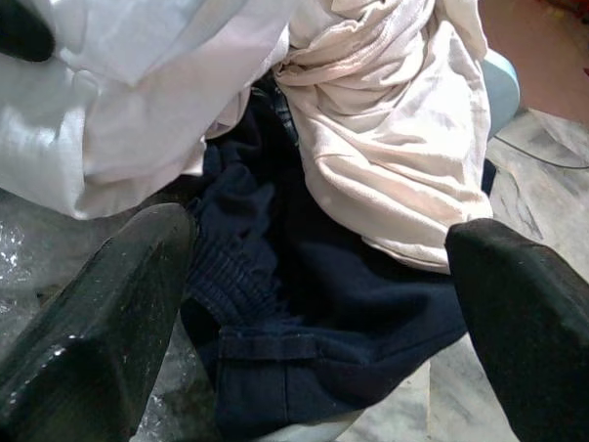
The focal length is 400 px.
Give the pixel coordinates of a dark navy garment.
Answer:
[310, 310]

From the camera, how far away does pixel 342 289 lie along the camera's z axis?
19.5 centimetres

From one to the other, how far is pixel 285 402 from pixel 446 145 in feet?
0.551

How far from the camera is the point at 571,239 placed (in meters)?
1.203

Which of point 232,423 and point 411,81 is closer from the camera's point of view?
point 232,423

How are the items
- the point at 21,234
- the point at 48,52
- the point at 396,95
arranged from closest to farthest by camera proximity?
1. the point at 48,52
2. the point at 21,234
3. the point at 396,95

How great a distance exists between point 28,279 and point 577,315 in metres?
0.212

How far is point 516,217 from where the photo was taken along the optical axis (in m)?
1.187

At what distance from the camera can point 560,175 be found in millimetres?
1363

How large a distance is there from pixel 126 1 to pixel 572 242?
139.5 centimetres

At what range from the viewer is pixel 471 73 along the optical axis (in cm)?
25.5

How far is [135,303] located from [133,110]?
12.5cm

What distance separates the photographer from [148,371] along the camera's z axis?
2.94 inches

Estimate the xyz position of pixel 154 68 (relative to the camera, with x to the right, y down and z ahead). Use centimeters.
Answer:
(-5.5, -6.0, 15.5)

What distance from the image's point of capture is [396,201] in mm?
205

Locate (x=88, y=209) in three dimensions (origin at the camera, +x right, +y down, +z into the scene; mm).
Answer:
(-90, -5, 171)

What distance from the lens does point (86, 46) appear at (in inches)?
6.05

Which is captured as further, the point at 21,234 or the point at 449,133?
the point at 449,133
